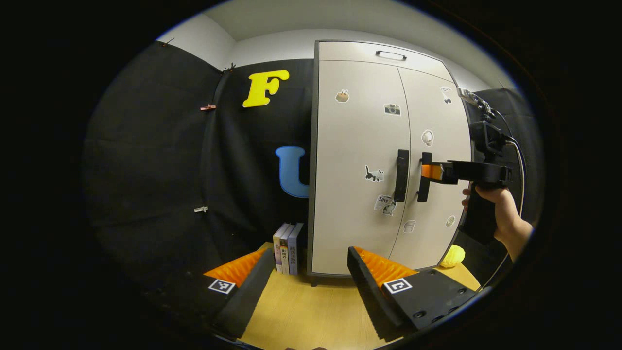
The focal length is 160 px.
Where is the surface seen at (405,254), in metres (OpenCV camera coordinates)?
(0.308, 0.283, 0.373)

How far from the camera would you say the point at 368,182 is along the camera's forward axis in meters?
0.380

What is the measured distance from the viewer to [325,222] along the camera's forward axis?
1.376 feet

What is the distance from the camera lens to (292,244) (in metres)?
0.560

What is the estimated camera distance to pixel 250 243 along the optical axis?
3.015 feet

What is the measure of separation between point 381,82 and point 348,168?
0.311m

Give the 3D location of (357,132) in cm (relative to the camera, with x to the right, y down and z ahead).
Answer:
(12.2, -13.0, 36.8)

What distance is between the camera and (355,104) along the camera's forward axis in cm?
35.9

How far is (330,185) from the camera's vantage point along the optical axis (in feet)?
1.313

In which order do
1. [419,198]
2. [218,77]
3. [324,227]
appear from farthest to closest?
[218,77] → [324,227] → [419,198]

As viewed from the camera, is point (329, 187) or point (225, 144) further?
point (225, 144)

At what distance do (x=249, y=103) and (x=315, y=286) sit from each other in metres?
1.120

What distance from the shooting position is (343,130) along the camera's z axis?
0.374 meters

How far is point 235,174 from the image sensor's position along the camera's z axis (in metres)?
0.823

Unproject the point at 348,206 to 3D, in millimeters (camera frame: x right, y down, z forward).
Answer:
(103, 88, 400)

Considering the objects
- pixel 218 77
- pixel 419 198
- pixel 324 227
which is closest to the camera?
pixel 419 198

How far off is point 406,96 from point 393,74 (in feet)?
0.318

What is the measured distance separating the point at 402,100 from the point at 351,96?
5.91 inches

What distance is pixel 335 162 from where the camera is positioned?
15.32 inches

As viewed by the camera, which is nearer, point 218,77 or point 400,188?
point 400,188

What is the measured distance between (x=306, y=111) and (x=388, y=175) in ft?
2.020

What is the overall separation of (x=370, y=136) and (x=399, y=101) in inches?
6.17
